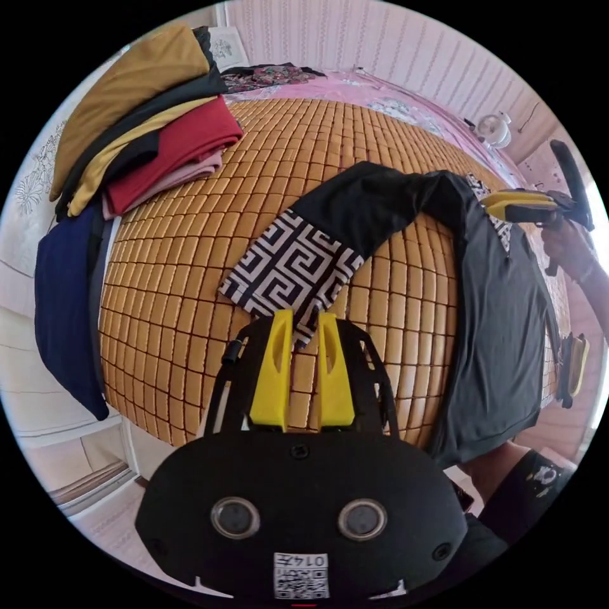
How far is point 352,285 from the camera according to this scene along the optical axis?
8.94 inches

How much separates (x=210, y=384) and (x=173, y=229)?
0.845 feet

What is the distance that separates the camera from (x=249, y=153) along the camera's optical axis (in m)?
0.274

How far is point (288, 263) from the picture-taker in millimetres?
226

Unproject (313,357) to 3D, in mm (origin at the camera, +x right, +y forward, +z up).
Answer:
(8, 211, -56)

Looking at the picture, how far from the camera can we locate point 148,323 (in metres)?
0.210

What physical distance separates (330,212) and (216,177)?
0.772 ft

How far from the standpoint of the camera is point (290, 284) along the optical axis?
0.222 m

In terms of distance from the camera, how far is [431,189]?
0.247m

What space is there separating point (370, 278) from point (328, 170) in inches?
8.59

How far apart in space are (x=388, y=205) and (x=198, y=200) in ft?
1.089

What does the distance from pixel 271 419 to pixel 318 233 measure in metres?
0.231

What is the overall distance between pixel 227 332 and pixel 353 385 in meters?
0.183

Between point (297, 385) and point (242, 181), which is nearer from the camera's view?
point (297, 385)

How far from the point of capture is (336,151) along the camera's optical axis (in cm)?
27.8

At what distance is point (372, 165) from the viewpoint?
272 millimetres

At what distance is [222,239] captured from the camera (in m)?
0.232

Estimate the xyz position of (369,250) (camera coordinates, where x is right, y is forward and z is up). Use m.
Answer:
(0.089, 0.234, 0.085)

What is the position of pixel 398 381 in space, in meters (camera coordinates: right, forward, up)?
(0.122, 0.209, -0.093)
